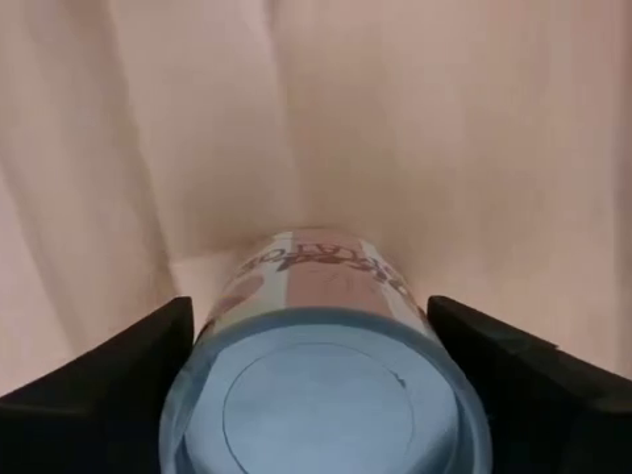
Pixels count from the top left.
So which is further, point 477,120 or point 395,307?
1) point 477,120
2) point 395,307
1
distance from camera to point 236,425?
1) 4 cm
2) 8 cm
2
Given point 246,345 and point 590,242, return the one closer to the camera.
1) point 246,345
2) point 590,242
1
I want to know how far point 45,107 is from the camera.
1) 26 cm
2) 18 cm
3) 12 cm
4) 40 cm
3
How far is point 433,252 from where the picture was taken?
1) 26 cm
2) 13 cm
2
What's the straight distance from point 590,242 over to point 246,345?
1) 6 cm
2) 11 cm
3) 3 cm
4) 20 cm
2
